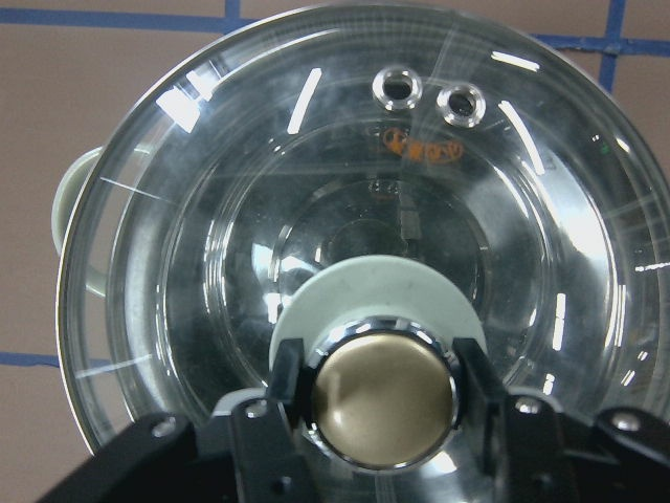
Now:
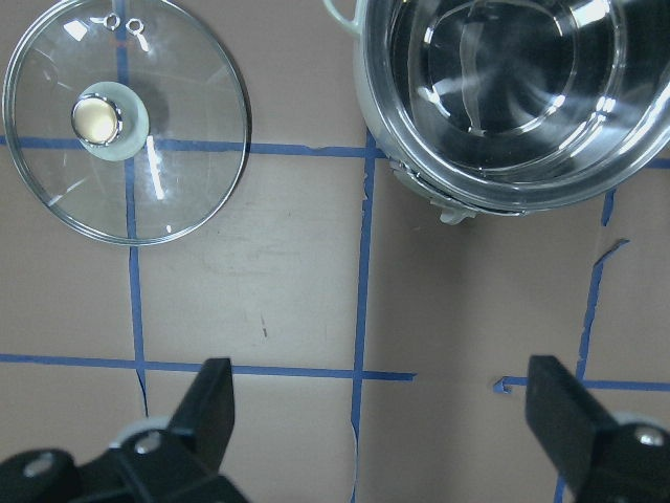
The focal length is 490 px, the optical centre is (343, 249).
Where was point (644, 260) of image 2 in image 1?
out of view
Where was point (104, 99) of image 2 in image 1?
out of view
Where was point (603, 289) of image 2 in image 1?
out of view
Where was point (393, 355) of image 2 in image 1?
out of view
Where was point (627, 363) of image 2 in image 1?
out of view
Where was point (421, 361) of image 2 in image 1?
out of view
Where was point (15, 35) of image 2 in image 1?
out of view
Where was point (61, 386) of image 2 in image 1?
out of view
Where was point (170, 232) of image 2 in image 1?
out of view
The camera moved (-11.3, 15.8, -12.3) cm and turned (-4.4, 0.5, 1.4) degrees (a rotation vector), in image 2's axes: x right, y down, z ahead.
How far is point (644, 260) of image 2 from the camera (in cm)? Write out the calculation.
Match in image 1: out of view, so can't triangulate
Depth by eye ~ 49.5 cm
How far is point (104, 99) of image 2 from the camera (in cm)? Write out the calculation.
Match in image 1: out of view, so can't triangulate
Depth by eye ~ 41.0 cm
